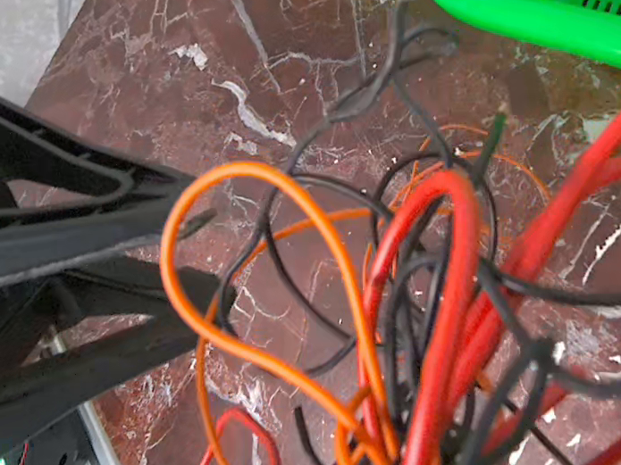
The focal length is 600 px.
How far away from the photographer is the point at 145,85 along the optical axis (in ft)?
1.76

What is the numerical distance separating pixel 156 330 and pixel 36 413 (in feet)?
0.10

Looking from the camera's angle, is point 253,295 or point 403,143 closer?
point 403,143

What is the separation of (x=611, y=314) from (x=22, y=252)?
0.23 m

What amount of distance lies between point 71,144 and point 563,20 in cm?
15.5

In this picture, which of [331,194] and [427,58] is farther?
[331,194]

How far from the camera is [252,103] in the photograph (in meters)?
0.44

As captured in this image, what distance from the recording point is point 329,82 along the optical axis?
39.7cm

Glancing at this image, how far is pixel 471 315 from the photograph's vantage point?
8.9 cm

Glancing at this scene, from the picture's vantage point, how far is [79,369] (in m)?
0.15

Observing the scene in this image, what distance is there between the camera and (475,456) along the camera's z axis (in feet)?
0.26

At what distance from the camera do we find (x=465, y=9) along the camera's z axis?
0.22 metres

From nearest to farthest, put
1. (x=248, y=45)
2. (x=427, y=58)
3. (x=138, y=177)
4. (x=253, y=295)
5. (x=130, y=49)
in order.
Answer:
(x=138, y=177)
(x=427, y=58)
(x=253, y=295)
(x=248, y=45)
(x=130, y=49)

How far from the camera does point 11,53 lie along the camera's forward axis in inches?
27.86

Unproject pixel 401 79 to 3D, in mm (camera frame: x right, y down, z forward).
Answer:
(56, -87, 355)

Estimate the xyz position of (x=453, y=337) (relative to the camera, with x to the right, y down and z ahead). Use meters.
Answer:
(0.020, 0.013, 0.082)

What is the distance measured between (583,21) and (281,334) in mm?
254

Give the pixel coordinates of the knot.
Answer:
(429, 307)
